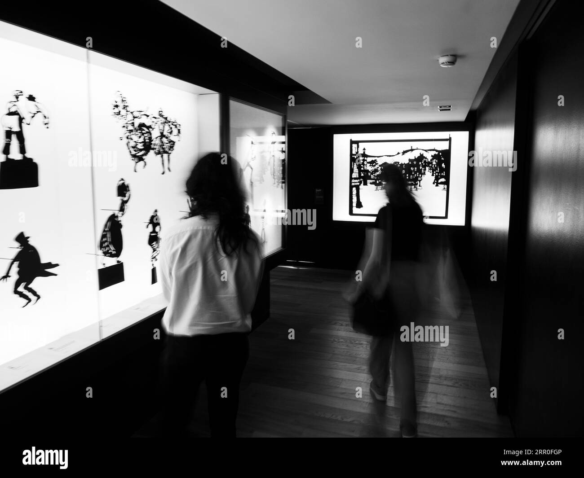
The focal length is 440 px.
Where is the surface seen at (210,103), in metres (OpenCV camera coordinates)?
(-0.63, -1.04, 3.38)

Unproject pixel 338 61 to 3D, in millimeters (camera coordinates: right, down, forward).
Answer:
(352, -1345, 3330)

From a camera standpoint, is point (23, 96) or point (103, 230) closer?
point (23, 96)

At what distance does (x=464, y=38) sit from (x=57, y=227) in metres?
2.62

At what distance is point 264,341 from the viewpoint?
467 cm

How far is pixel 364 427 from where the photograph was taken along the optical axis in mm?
3020

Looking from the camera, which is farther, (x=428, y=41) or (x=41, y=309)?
(x=428, y=41)

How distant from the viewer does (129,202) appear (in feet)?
8.91

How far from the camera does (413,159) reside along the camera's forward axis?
298 inches

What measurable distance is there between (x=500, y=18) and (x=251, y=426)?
2.93 meters

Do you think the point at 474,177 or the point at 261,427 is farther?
the point at 474,177

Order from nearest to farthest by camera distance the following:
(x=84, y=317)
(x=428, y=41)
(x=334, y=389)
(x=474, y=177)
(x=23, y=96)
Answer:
(x=23, y=96) → (x=84, y=317) → (x=428, y=41) → (x=334, y=389) → (x=474, y=177)

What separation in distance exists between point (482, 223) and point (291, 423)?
131 inches

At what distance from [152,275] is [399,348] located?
1694 millimetres

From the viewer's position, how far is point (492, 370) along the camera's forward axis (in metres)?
3.57

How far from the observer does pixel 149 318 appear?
9.03ft

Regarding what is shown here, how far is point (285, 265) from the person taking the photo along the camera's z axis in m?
8.89

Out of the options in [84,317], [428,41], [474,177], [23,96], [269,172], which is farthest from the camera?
[474,177]

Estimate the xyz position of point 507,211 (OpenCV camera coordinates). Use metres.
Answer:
(1.48, -0.19, 3.02)

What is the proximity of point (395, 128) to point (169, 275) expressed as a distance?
6486mm

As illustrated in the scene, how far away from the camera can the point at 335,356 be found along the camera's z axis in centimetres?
429

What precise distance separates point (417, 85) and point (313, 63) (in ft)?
4.48

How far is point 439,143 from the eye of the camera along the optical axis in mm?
7422
